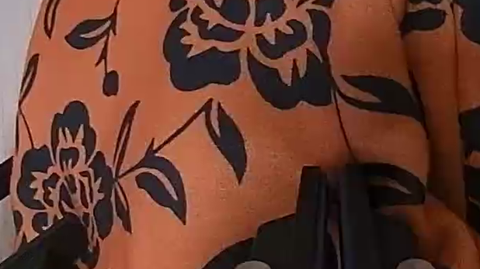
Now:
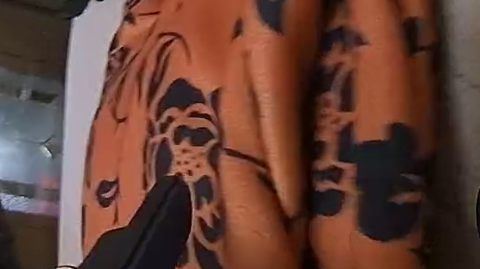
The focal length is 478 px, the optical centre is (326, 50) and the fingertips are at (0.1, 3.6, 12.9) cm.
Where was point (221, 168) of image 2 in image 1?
out of view
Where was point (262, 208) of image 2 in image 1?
[385, 6]
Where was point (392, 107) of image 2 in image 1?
out of view
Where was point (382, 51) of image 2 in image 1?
out of view
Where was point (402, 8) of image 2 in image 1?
out of view
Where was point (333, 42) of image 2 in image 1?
out of view
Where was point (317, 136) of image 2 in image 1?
out of view
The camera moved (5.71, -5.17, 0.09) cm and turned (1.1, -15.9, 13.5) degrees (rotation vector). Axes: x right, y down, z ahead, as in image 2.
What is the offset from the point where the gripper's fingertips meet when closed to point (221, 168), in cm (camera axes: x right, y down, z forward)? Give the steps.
Same point in image 1: out of view, so can't triangulate
Estimated depth ≈ 12.0 cm
Right of the camera ≈ -2.7 cm
Down from the camera ≈ 3.1 cm
Offset = (right, down, depth) - fingertips = (-2.7, 3.1, 12.0) - (0.1, 3.6, 12.9) = (-2.8, -0.5, -0.9) cm
Would the fingertips close on that exact spot? maybe
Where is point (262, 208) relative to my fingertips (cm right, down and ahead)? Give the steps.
Same point in image 1: (385, 6)
Lens distortion: small
With the camera's turn undone = (385, 6) rotated by (-1.1, 15.9, -13.5) degrees = (514, -18)
Disparity in x = 514 - 262 = 252 px
Pixels from centre = 514 - 326 = 188 px
Depth = (focal length × move right - pixels from centre × move ahead) / disparity = (478 × 5.71 - 188 × 0.09) / 252 = (2729.38 - 16.92) / 252 = 2712.46 / 252 = 10.8 cm
Right of the camera ≈ -1.5 cm
Down from the camera ≈ 3.8 cm
Offset = (right, down, depth) - fingertips = (-1.5, 3.8, 10.8) - (0.1, 3.6, 12.9) = (-1.6, 0.2, -2.1) cm
Would the fingertips close on that exact spot? yes
